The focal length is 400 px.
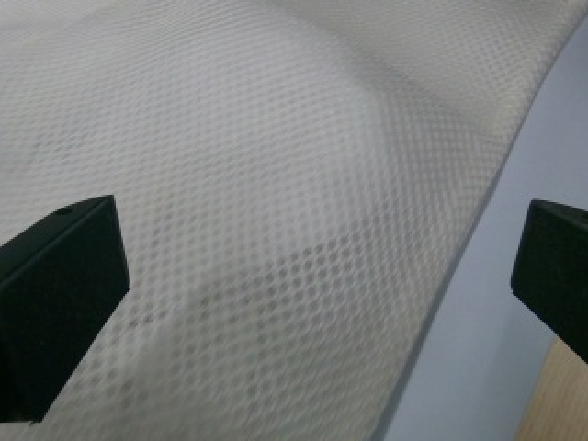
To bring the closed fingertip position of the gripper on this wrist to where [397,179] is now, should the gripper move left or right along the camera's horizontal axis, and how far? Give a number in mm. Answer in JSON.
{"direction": "right", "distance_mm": 31}

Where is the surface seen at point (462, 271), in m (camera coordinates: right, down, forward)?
(0.065, 0.020, 0.154)

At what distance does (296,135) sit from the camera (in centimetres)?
16.0

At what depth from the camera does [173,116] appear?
171 millimetres

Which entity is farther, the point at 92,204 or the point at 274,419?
the point at 274,419

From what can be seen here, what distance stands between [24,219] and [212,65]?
0.327ft

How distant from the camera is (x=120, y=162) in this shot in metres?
0.16

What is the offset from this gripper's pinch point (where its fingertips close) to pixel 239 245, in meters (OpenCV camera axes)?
(-0.029, 0.007, 0.030)

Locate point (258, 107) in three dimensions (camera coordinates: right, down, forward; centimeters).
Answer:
(-1.5, -4.8, 16.8)

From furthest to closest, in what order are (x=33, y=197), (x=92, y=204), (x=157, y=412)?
(x=33, y=197) > (x=157, y=412) > (x=92, y=204)

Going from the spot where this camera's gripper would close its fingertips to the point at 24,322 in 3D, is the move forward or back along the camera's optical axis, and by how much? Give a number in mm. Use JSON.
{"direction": "back", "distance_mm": 50}

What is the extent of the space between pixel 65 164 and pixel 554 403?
0.663 ft

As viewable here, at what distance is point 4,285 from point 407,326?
0.12 m

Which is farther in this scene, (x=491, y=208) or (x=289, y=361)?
(x=491, y=208)

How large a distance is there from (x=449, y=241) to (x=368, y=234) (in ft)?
0.11

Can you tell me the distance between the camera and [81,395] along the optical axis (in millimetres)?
121

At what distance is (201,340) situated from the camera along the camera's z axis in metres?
0.13

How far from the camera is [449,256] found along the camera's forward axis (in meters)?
0.15

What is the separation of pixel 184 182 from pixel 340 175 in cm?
6.1

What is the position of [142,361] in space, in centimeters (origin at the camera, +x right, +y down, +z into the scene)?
(-4.8, 4.4, 12.5)

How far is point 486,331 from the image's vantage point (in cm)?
14.4

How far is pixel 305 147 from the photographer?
0.516ft

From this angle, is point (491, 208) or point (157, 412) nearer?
point (157, 412)

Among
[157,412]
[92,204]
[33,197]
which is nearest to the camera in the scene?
[92,204]

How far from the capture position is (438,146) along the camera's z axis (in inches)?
6.35

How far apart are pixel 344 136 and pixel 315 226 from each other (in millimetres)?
40

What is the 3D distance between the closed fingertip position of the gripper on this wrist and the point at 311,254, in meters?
0.03
